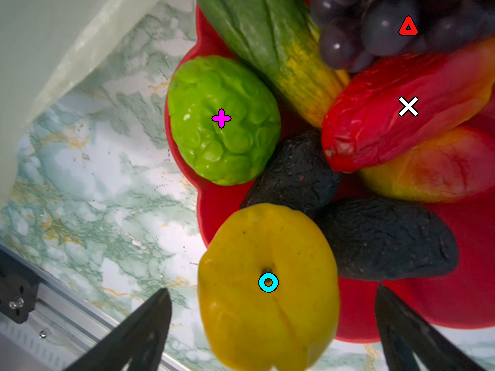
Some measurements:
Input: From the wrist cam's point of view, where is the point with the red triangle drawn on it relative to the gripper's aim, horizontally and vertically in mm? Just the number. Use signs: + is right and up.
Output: (47, 100)
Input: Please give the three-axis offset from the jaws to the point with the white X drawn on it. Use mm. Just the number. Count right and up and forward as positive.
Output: (58, 74, 28)
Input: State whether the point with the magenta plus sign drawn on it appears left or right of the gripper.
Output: left
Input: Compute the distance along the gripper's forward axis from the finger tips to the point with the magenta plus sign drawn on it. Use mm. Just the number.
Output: 37
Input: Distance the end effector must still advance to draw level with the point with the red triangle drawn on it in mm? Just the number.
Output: 23
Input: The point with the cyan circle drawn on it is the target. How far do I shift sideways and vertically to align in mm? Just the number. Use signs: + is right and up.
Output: (0, 9)
